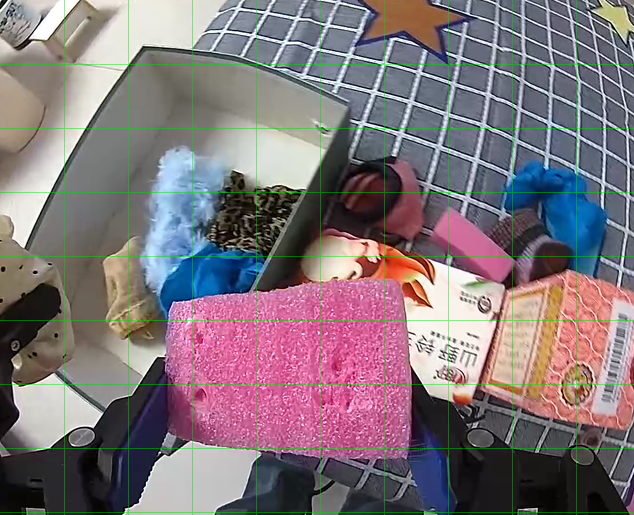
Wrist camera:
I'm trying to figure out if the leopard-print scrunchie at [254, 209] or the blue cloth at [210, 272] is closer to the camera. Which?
The blue cloth
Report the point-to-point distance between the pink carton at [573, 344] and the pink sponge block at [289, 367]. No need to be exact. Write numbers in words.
Fifteen centimetres
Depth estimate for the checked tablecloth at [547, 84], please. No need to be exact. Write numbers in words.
Thirty-four centimetres
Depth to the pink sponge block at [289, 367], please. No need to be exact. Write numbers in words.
Nine centimetres
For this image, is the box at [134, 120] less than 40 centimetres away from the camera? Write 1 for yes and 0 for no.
1
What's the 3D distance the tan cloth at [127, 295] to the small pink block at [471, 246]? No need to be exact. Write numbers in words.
Twenty-eight centimetres
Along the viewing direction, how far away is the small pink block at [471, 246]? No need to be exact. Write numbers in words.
Twenty-seven centimetres
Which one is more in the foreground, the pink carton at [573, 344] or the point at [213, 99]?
The pink carton at [573, 344]
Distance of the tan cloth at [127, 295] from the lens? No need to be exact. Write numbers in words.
Twenty-eight centimetres
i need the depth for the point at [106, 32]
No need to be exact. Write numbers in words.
One hundred fourteen centimetres
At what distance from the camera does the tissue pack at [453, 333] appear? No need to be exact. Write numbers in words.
Twenty-four centimetres
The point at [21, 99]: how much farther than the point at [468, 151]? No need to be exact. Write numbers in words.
Sixty-four centimetres
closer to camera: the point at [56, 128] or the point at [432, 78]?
The point at [432, 78]
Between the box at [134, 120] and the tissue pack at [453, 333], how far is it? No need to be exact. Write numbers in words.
Thirty-three centimetres
